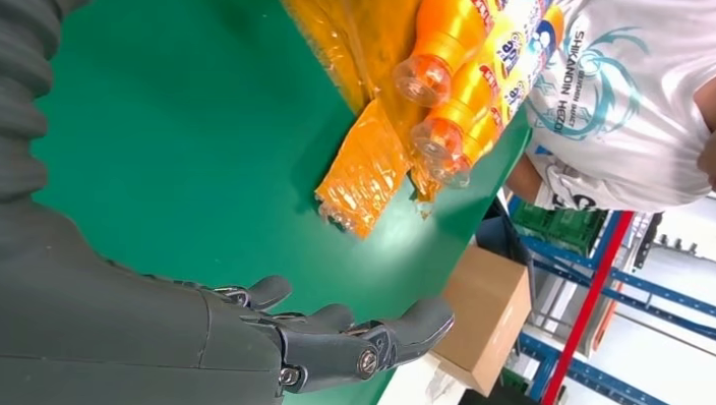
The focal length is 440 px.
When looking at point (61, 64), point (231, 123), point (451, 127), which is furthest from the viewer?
point (451, 127)

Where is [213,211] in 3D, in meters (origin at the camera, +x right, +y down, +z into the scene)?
(-0.118, 0.007, 0.352)

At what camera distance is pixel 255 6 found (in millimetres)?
327

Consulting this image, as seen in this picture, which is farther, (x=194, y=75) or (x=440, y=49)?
(x=440, y=49)

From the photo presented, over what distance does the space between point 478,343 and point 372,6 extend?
0.58m

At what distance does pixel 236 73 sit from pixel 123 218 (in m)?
0.13

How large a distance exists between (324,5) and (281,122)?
10.7 centimetres

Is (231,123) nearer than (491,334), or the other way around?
(231,123)

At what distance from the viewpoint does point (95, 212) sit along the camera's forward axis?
27.8 centimetres

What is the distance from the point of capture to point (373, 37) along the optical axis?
42.8cm

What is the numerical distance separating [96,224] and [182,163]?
71mm

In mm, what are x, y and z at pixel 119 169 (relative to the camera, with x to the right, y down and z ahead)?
(-157, -22, 283)

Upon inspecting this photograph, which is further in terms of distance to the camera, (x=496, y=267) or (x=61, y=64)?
(x=496, y=267)

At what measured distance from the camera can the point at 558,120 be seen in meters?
0.79

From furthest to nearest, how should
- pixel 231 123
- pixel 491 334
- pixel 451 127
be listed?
pixel 491 334 > pixel 451 127 > pixel 231 123

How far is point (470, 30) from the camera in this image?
1.440 ft

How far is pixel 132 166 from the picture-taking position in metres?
0.29

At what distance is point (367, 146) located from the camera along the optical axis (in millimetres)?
471

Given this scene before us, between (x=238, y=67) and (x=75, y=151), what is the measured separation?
0.13 meters

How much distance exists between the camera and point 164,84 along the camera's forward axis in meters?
0.29

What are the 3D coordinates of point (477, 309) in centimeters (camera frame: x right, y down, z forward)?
(21.0, 18.9, 77.6)

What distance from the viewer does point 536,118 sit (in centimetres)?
83.0

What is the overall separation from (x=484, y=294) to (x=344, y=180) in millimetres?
448
